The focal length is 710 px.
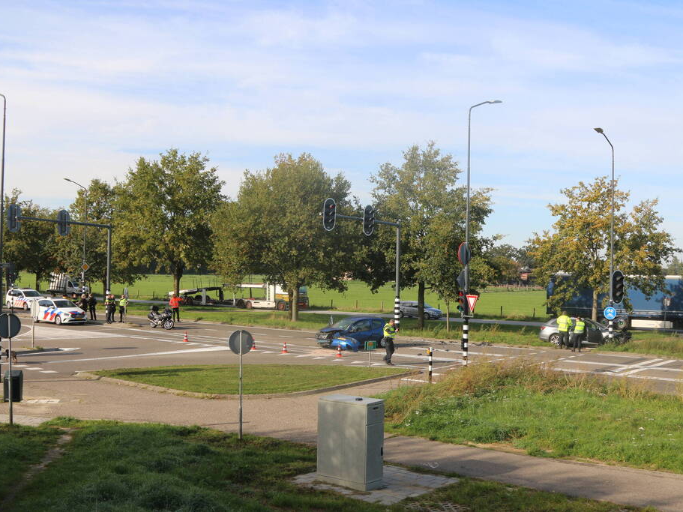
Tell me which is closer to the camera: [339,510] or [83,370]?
[339,510]

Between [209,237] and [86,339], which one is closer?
[86,339]

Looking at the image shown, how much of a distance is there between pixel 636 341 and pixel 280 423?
23.7 meters

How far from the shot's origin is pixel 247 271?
42515mm

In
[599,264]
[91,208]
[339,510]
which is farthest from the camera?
[91,208]

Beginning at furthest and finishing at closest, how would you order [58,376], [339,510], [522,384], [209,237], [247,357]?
[209,237]
[247,357]
[58,376]
[522,384]
[339,510]

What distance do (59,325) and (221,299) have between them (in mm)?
27823

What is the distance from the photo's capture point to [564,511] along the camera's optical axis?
849 centimetres

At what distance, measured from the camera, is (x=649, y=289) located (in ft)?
138

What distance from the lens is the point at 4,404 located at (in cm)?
1620

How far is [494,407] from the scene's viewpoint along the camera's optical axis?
14.4m

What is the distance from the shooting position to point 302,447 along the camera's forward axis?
11887 millimetres

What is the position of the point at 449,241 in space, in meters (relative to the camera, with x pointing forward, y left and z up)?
(38.98, -5.87, 0.82)

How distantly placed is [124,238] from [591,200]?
32.6 metres

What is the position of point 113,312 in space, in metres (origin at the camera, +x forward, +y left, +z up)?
(42.35, 13.62, -3.36)

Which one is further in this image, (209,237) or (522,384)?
(209,237)

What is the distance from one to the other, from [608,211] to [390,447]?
33095mm

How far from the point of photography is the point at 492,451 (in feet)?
39.4

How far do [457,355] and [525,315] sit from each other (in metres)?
35.7

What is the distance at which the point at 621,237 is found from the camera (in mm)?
40813

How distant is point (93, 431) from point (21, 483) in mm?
2938

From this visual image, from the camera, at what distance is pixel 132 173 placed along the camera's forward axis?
55045 millimetres

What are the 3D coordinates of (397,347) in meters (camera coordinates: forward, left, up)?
(31.09, -2.44, -3.98)
